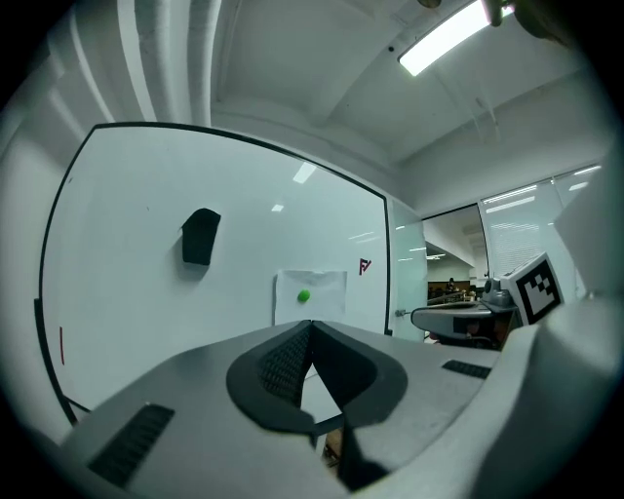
Q: Looking at this photo, is point <338, 351> farther from the camera than point <415, 197>?
A: no
Q: Is point <364, 233> farther from the camera than point <367, 144>, or is it the other way around?
A: point <367, 144>
Q: Looking at this photo, what's the depth of point <293, 306> (cm)?
A: 35.9 centimetres
Q: Estimate the camera's range to point <181, 254>. [cm]
A: 25.4 centimetres
Q: I want to know how far point <200, 170> is from the camera. [cm]
A: 28.6 centimetres
Q: How far are point <415, 197> and point <200, 170> from each other (cm)?
A: 307.9 centimetres
